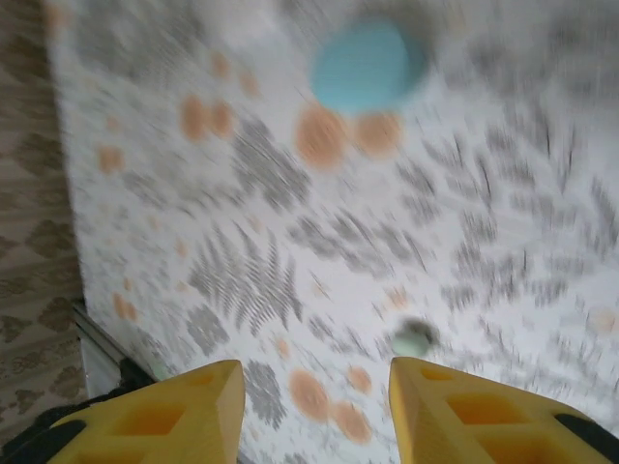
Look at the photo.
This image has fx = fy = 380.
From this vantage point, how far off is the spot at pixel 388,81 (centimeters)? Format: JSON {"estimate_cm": 17.7}
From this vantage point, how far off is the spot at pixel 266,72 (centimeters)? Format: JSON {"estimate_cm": 26.1}
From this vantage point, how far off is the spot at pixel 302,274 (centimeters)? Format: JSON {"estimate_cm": 27.2}
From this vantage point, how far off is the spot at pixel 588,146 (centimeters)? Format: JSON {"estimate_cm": 15.0}
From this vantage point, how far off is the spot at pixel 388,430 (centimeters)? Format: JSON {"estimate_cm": 24.5}
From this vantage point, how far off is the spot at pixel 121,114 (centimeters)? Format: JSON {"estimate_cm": 42.1}
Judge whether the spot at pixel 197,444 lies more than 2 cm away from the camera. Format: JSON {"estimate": true}
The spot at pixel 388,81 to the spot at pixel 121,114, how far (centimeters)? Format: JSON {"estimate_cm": 35.6}
